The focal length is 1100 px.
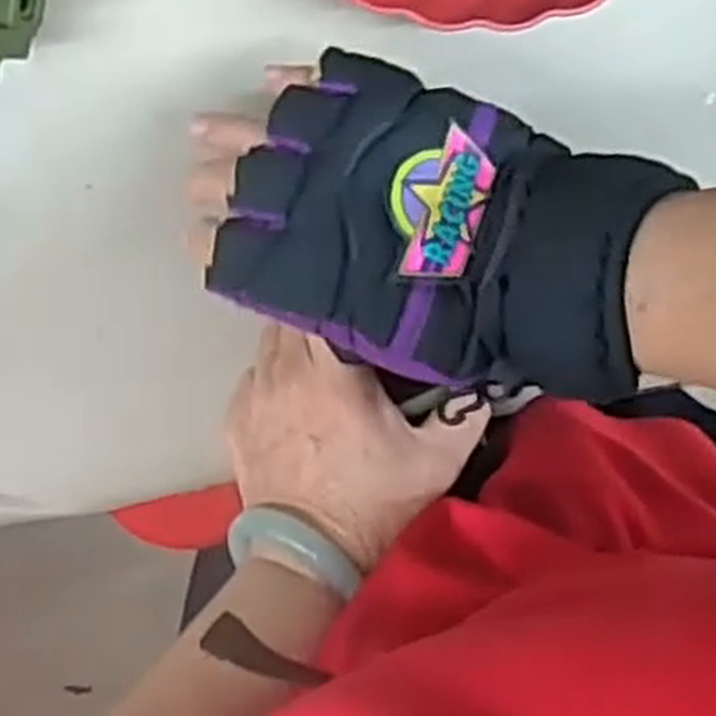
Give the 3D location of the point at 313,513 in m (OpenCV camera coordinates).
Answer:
(-0.017, 0.058, 0.442)

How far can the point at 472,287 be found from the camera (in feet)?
1.298

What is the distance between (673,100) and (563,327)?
8.18 inches

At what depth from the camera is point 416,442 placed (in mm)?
450

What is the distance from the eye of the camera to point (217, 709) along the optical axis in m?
0.386

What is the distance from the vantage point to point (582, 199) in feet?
1.244

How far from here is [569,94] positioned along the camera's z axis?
0.520 metres

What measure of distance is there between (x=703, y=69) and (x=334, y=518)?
0.920ft

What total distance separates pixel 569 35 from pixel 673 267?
8.54 inches

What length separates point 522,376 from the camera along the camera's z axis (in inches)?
15.98

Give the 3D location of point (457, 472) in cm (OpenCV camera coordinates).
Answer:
(4.0, 4.4, 45.6)

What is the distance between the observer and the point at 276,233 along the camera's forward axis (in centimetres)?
39.6

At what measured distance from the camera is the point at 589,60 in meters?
0.520

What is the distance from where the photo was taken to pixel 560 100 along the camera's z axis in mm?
521

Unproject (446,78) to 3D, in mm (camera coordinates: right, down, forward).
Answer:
(42, -131, 503)
